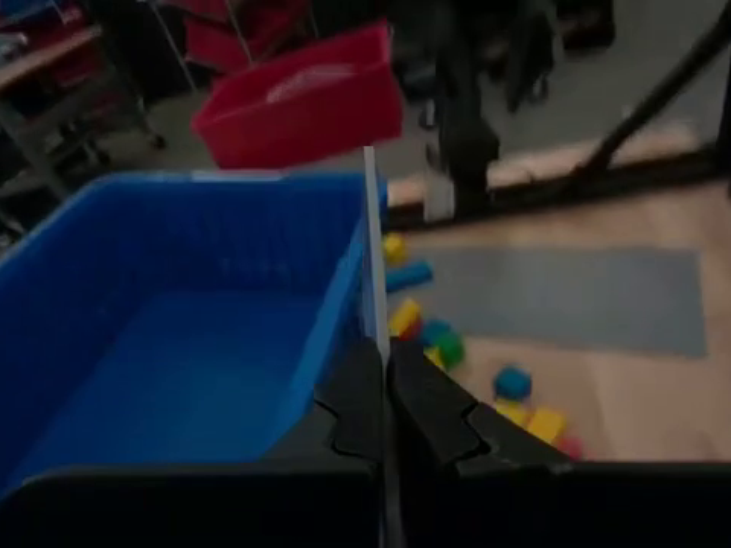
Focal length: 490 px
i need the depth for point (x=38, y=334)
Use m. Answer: Looks like 0.597 metres.
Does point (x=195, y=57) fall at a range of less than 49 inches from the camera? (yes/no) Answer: no
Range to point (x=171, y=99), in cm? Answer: 478.9 centimetres or so.
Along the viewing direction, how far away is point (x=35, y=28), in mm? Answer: Close to 3997 millimetres.
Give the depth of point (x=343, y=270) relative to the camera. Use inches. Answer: 18.7 inches.
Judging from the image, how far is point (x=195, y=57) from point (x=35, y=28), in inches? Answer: Around 91.3 inches.
